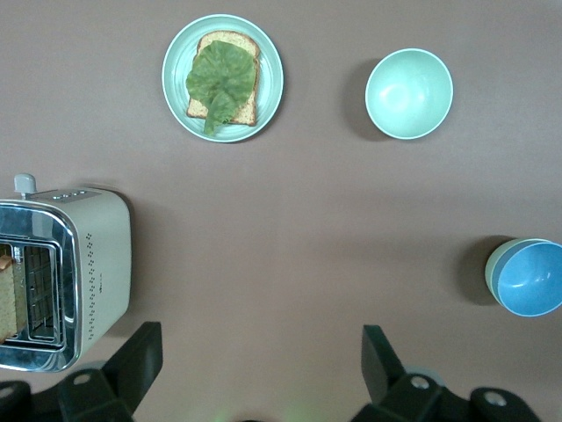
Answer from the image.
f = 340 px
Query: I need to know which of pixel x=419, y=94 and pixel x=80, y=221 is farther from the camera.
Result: Pixel x=419, y=94.
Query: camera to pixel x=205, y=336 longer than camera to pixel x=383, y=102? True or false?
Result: True.
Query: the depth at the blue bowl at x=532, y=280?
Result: 60.6 cm.
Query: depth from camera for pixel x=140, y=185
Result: 61.5 cm.
